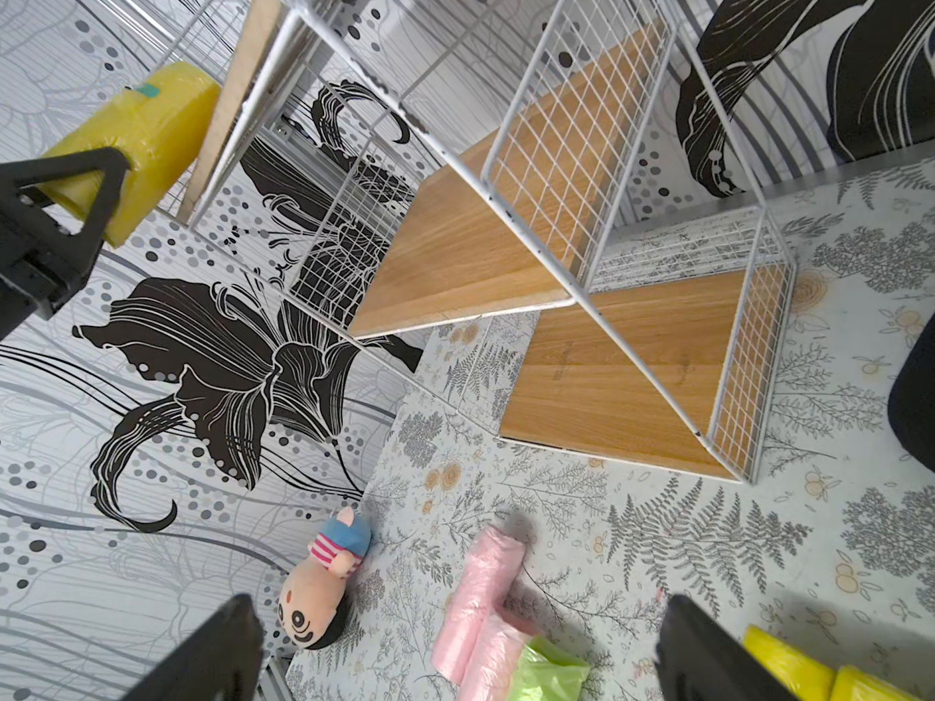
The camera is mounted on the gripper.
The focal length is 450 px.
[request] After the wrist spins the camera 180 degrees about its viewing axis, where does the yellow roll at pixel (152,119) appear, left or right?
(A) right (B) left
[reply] A
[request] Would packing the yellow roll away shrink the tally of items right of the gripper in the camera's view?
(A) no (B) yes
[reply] A
